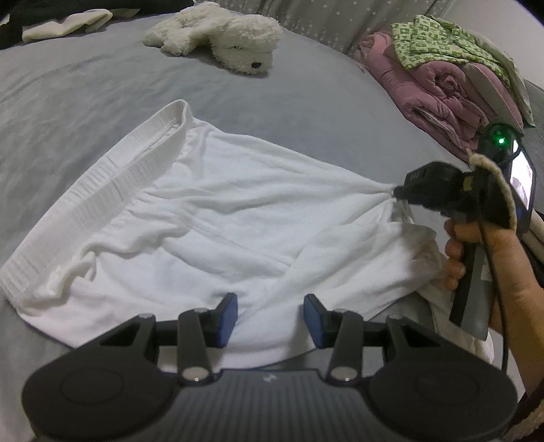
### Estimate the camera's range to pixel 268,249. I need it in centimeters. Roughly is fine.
19 centimeters

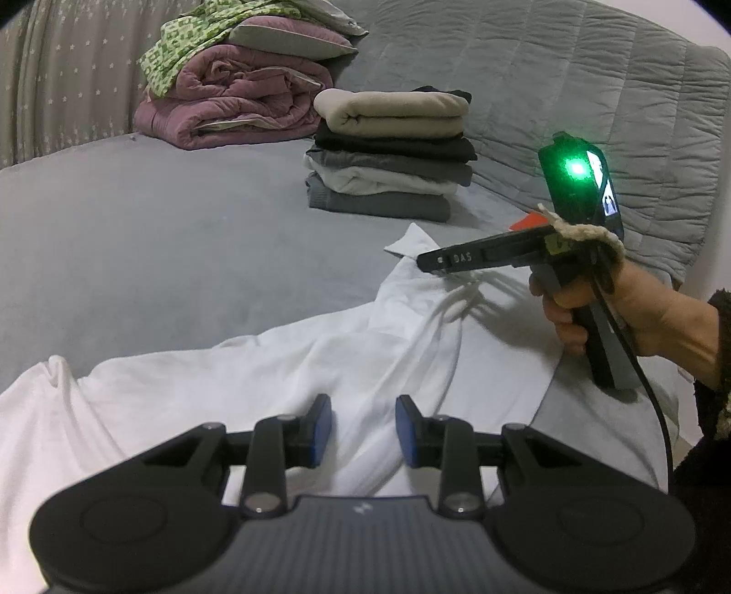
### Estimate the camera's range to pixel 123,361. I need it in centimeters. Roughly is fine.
15 centimeters

